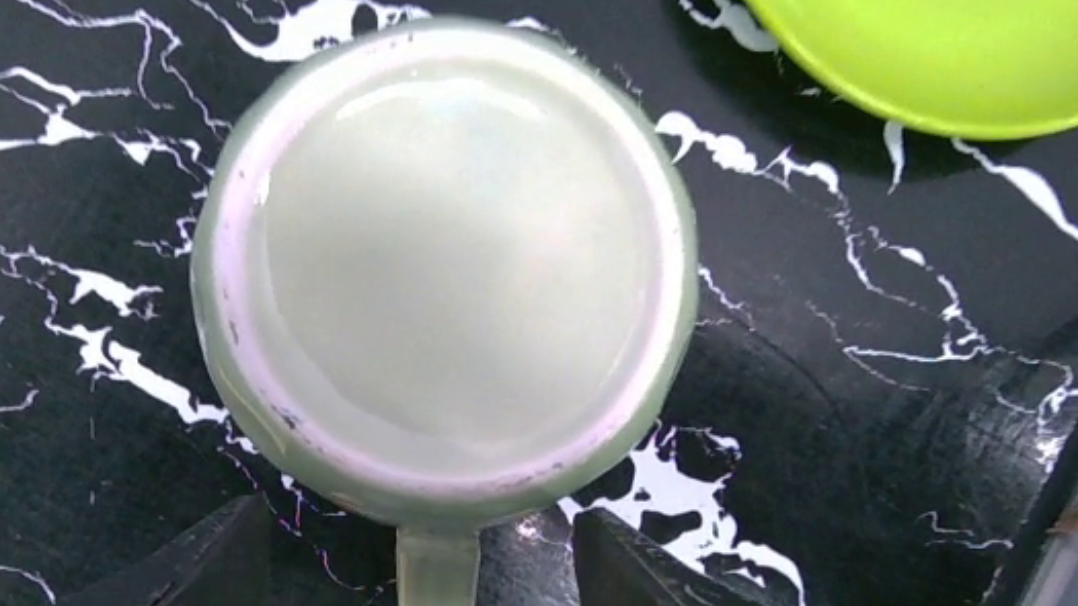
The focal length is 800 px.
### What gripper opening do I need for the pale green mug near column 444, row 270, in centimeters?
7.7cm.

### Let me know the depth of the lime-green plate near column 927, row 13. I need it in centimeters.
20.9cm.

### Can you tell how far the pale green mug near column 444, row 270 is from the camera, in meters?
0.121m.

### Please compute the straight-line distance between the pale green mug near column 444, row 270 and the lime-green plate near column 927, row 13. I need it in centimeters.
17.7cm.

